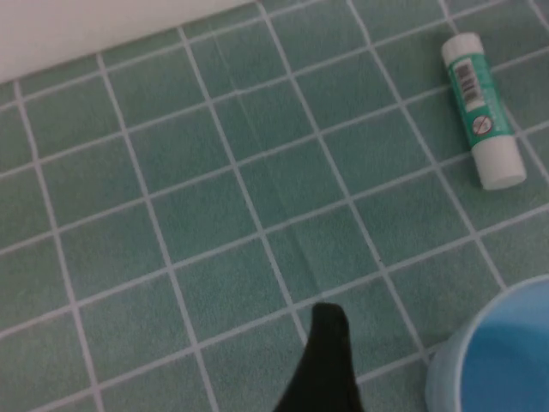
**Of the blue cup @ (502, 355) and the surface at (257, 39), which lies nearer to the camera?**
the blue cup @ (502, 355)

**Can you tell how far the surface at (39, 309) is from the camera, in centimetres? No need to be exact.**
27 centimetres

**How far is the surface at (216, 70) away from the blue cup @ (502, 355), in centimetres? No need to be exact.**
22 centimetres

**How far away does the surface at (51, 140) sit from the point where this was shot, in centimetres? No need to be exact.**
31 centimetres

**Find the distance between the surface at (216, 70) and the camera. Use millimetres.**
323 millimetres

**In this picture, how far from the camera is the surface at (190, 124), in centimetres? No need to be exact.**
31 centimetres

